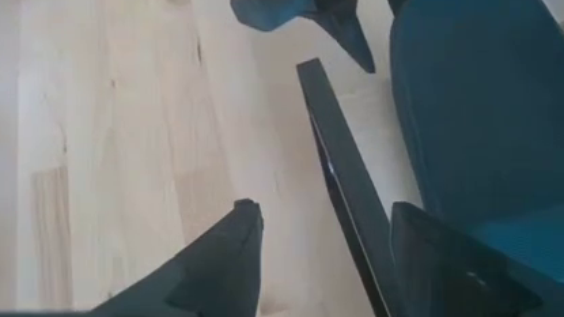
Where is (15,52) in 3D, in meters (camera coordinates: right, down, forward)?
(-0.281, -0.112, 0.466)

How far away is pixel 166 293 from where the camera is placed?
0.063 m

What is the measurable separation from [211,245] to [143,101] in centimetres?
36.6

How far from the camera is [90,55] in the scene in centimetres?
45.1

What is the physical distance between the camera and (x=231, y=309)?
7.3 cm

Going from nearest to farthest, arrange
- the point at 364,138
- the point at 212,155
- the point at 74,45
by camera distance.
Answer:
the point at 364,138 < the point at 212,155 < the point at 74,45

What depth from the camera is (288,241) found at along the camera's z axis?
1.132ft

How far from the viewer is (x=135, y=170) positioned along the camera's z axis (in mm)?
388

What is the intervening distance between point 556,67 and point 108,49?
40.4 cm

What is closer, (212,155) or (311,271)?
(311,271)

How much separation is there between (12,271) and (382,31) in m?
0.382

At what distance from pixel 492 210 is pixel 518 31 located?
0.086 metres

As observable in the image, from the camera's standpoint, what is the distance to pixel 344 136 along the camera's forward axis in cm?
18.0

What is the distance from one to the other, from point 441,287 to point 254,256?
37 millimetres

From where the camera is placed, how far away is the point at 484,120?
0.181 meters

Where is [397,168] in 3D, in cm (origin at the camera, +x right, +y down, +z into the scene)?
(5.3, 0.4, 20.0)

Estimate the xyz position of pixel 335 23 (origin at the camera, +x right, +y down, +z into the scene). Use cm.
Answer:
(3.7, -9.4, 30.8)

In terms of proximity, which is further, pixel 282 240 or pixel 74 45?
pixel 74 45

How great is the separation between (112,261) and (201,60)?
20.2 cm

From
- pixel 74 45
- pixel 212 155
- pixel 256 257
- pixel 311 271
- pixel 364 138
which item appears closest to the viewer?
pixel 256 257

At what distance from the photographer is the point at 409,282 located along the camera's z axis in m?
0.093

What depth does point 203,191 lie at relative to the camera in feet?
1.220

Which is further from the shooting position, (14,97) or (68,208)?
(14,97)
